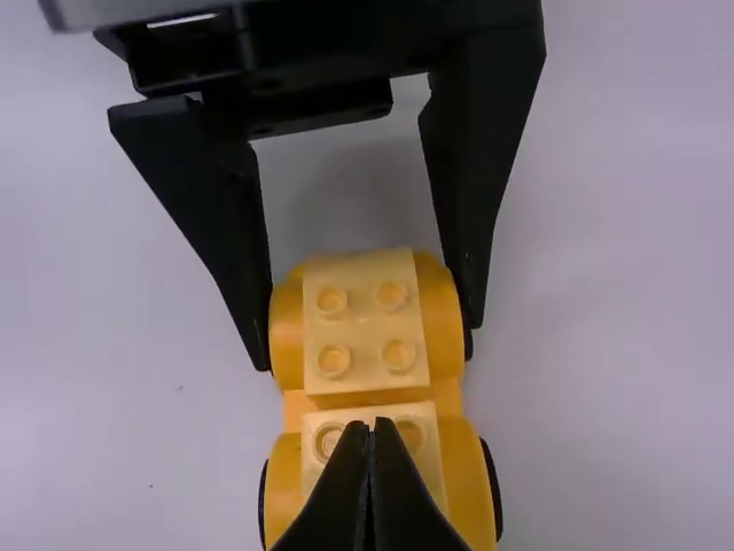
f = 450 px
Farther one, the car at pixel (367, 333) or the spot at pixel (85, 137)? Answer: spot at pixel (85, 137)
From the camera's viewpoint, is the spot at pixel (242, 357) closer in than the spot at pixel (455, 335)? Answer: no
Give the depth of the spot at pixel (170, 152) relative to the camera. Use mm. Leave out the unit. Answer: 100
